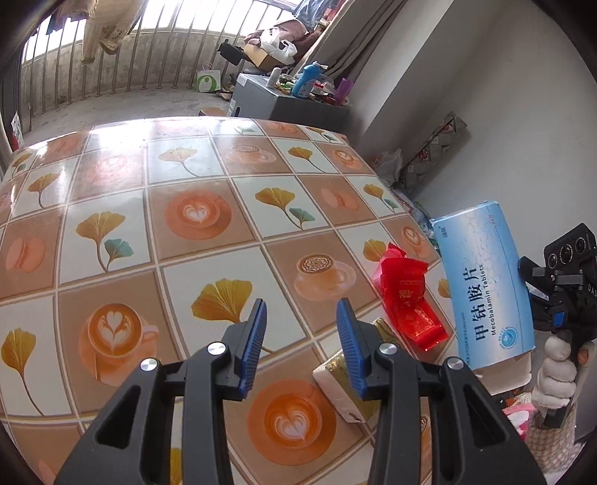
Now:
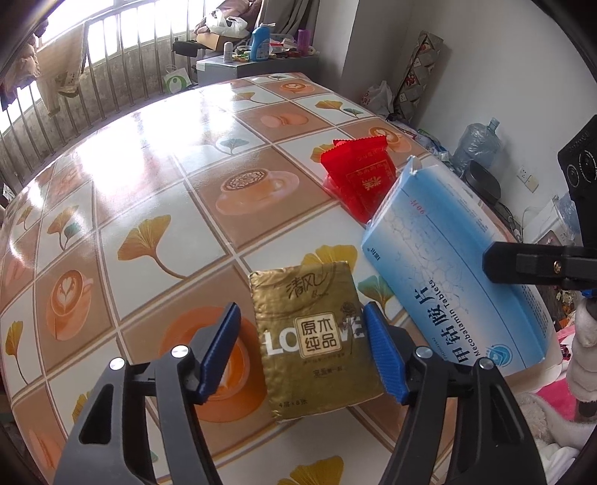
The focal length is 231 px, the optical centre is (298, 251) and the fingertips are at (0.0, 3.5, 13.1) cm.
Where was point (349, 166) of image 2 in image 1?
[396, 275]
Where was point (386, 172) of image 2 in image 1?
[418, 290]
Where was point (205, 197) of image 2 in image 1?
[283, 273]
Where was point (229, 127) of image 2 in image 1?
[294, 191]
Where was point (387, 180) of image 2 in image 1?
[416, 296]
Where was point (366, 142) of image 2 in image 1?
[413, 261]
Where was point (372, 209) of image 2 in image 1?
[402, 313]
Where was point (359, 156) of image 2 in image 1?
[405, 271]
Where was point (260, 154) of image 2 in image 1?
[325, 237]
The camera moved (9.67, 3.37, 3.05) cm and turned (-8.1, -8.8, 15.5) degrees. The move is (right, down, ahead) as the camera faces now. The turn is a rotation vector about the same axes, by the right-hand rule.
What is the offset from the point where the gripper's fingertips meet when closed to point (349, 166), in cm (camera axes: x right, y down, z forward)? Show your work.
Match in image 1: (396, 275)
Lens distortion: too large to triangulate
Estimated depth ≈ 17.6 cm
Right of the camera ≈ 4.1 cm
Down from the camera ≈ -6.9 cm
From the fingertips = (right, down, depth) - fingertips = (4.1, -6.9, 17.6) - (0.0, 3.5, 13.1) = (4.1, -10.4, 4.5) cm
Between the fingers? no
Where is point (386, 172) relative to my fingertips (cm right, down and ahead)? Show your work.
Match in image 1: (418, 290)
Lens distortion: too large to triangulate
Estimated depth ≈ 17.7 cm
Right of the camera ≈ 7.5 cm
Down from the camera ≈ -6.6 cm
From the fingertips = (right, down, depth) - fingertips = (7.5, -6.6, 17.7) - (0.0, 3.5, 13.1) = (7.5, -10.1, 4.6) cm
Between the fingers? no
